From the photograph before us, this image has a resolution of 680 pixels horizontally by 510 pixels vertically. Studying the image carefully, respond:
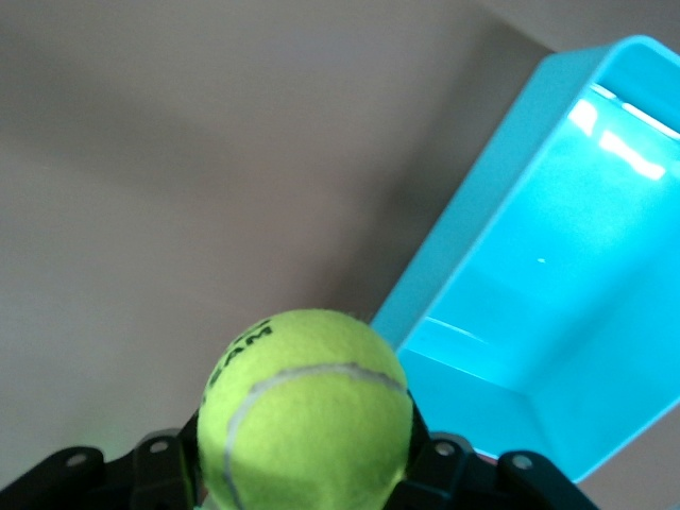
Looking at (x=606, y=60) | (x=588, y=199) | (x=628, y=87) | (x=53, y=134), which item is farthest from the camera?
(x=588, y=199)

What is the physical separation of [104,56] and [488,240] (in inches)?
12.48

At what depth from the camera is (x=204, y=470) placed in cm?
11.0

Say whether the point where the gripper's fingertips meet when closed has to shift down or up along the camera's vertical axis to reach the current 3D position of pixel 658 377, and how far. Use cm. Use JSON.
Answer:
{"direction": "down", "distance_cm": 2.6}

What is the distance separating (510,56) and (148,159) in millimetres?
272

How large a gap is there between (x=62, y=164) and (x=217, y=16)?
16.1cm

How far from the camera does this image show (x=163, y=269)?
34.1 centimetres

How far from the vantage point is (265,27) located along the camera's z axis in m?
0.276

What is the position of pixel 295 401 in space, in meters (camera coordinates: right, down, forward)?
(-0.012, 0.037, 0.105)

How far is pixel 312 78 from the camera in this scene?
11.36 inches

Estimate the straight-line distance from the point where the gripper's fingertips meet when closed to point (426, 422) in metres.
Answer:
0.223

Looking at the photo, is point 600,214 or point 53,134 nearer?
point 53,134

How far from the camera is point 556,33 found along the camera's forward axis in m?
0.275

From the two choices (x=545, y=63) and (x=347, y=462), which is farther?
(x=545, y=63)

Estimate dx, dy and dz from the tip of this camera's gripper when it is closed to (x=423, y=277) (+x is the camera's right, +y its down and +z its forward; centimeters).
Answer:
(6.6, -4.5, 11.7)

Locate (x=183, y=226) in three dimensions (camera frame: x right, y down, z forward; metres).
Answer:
(-0.127, -0.024, 0.328)

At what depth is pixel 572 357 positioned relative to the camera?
356mm

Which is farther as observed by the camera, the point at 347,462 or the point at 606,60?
the point at 606,60

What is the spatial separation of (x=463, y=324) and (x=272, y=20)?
0.952 ft

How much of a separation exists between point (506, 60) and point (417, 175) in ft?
0.325

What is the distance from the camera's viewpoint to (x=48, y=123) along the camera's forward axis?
0.974ft

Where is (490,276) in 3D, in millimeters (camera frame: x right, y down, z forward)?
(128, 17, 356)

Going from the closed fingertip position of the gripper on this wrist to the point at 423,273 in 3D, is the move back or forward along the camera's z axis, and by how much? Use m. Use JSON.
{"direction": "forward", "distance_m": 0.124}

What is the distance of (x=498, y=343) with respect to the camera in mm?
387

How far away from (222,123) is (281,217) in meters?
0.081

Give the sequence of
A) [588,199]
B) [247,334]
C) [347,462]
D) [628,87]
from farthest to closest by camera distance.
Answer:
1. [588,199]
2. [628,87]
3. [247,334]
4. [347,462]

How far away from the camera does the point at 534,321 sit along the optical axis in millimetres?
378
